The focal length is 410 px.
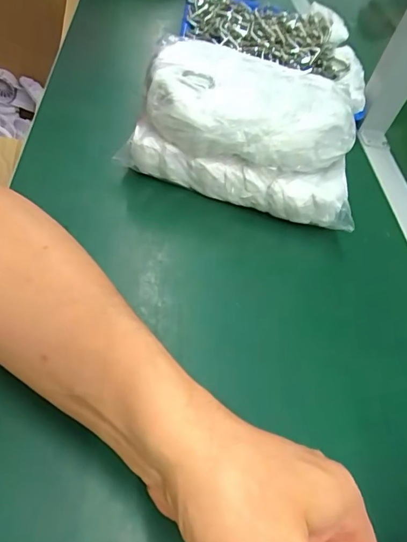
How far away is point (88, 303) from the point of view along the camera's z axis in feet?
0.715

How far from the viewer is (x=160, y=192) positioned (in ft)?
1.340

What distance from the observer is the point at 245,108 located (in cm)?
36.3

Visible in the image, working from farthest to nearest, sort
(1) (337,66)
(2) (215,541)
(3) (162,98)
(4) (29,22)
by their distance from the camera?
(4) (29,22) → (1) (337,66) → (3) (162,98) → (2) (215,541)

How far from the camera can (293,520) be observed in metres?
0.165

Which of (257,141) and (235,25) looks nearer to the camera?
(257,141)

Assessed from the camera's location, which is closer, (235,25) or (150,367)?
(150,367)

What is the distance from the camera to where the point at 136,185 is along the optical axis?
41.1cm

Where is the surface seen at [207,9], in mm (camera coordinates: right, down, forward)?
(6, -378, 600)

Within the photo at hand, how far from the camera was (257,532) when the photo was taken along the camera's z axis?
6.30 inches

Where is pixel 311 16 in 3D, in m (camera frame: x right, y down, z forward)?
(0.160, -0.376, 0.612)

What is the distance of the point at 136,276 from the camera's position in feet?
1.111

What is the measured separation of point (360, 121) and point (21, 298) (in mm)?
476

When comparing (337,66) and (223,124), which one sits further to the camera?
(337,66)

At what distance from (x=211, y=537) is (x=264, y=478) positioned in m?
0.031

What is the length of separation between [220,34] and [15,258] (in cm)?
47.8

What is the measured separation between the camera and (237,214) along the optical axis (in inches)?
16.08

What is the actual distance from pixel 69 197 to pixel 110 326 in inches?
11.59

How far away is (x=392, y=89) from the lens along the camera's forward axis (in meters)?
0.504

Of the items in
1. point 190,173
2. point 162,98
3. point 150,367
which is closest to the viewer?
point 150,367

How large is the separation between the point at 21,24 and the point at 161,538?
2.850 ft

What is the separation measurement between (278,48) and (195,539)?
55.9cm

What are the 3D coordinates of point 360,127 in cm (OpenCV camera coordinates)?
(20.1, -18.5, 53.3)
